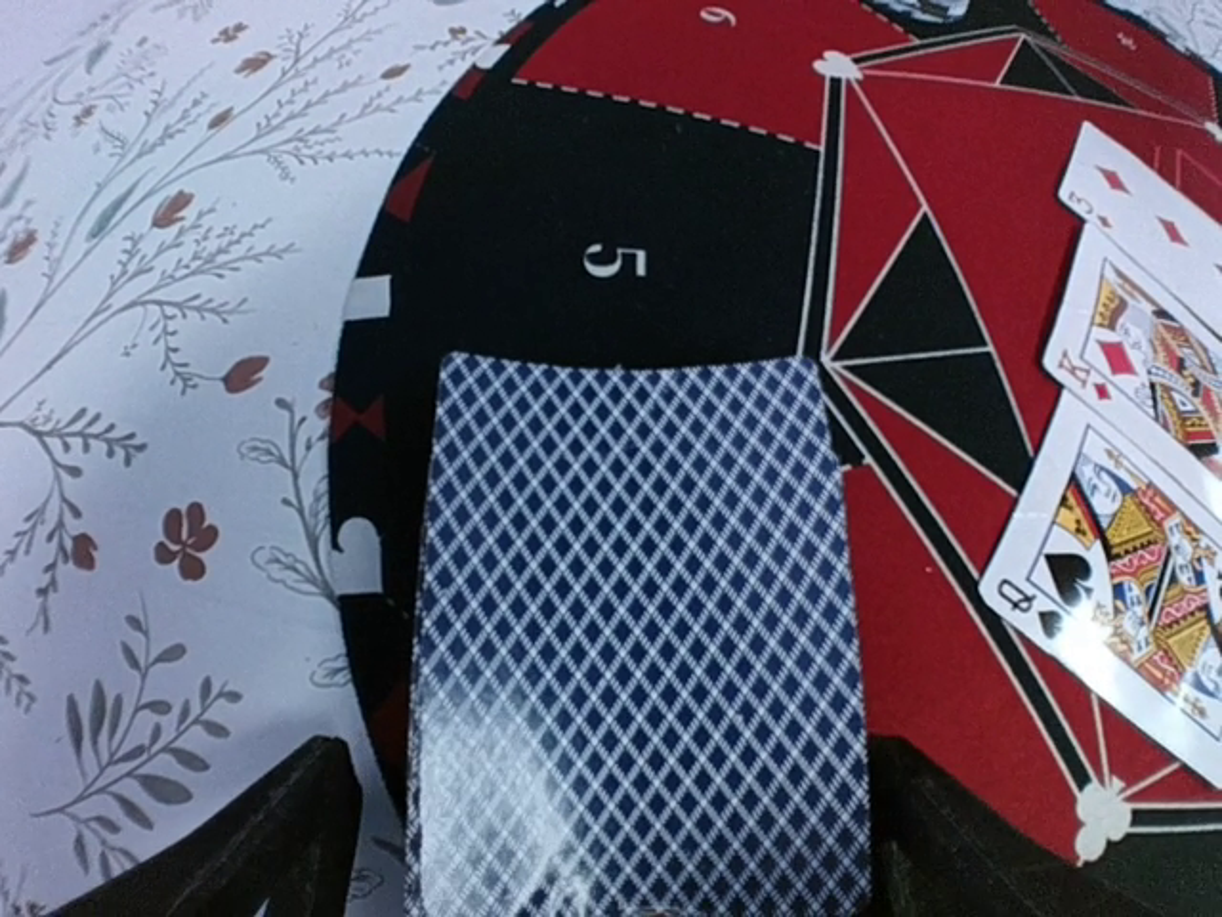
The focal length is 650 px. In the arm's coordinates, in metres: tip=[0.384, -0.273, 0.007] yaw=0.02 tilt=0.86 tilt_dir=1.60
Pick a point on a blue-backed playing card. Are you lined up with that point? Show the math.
Blue-backed playing card: pixel (640, 631)
Where the gripper would land, going straight down: (607, 779)
Error right in the picture ≈ 0.004 m
Error up in the picture ≈ 0.022 m
Picture right, in the arm's axes = (cos(yaw), sin(yaw)) = (cos(0.02), sin(0.02)) = (1.000, 0.020)
Picture up, in the arm's axes = (-sin(yaw), cos(yaw)) = (-0.020, 1.000)
Move = error right · picture right + error up · picture up = 0.004 · (1.000, 0.020) + 0.022 · (-0.020, 1.000) = (0.004, 0.022) m
New position = tip + move = (0.384, -0.273) + (0.004, 0.022) = (0.388, -0.251) m
Distance to move = √(0.004² + 0.022²) = 0.022 m
Lined up (within 0.02 m)? 0.022 ≥ 0.02, so no
